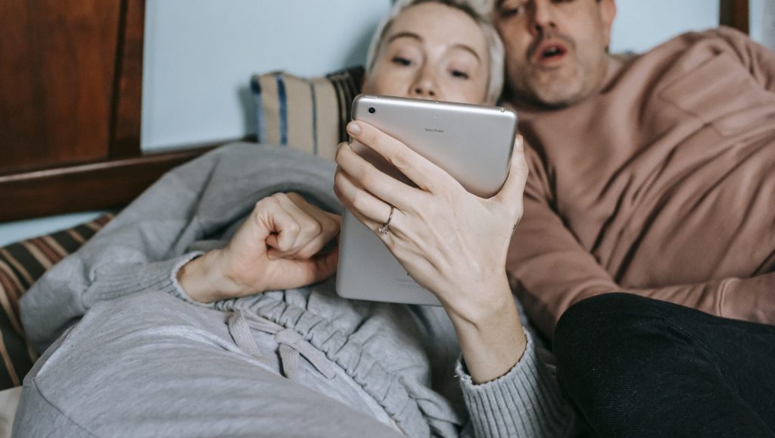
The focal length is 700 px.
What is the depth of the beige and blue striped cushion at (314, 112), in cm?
148.2
